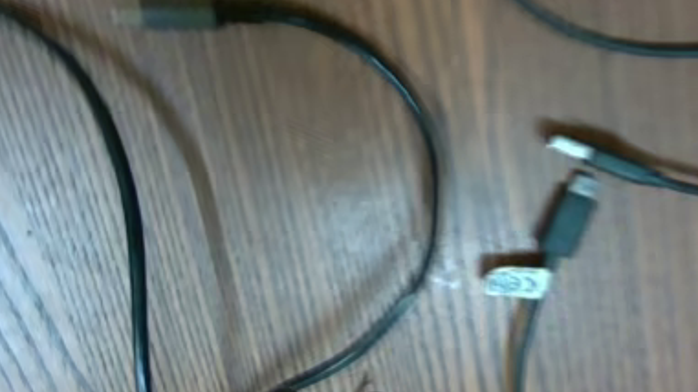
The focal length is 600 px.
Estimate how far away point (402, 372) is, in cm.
21.8
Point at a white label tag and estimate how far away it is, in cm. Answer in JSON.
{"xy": [510, 281], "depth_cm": 20.0}
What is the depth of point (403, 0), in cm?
18.2
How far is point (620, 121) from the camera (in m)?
0.192
